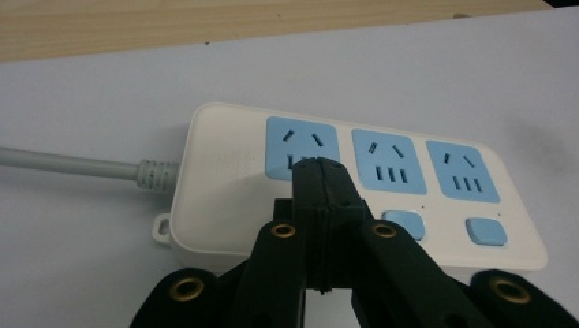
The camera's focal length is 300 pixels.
In this image, the depth of the power strip at pixel <437, 205> is roughly 13.4cm.
The point at <348, 69> sits 22.4cm from the camera.
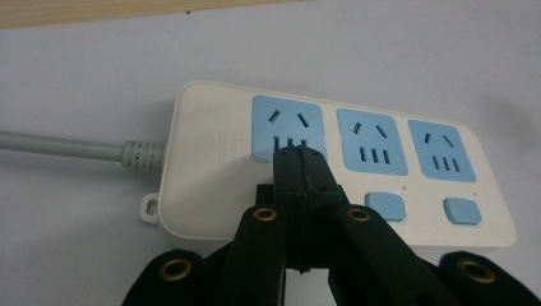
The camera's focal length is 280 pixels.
In this image, the depth of the point at <522, 82> is roughly 25.6cm.
The point at <356, 207> sits 7.6cm from the camera.
